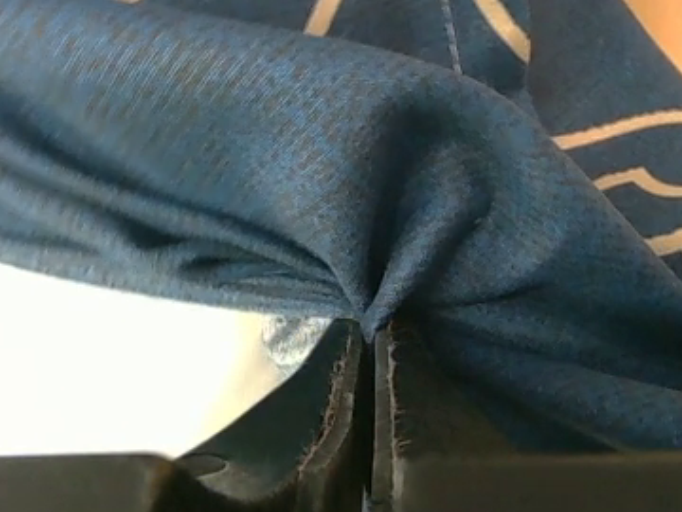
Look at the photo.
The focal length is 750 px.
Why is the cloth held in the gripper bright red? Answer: It's not red; it's blue.
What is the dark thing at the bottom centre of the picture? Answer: It's the gripper, with its two fingers closed together.
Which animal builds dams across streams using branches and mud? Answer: Beavers build dams across streams using branches and mud.
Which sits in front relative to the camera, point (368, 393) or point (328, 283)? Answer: Point (368, 393)
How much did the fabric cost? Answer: I can't tell the fabric's price from a photo.
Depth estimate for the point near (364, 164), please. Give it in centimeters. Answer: Roughly 12.2 cm
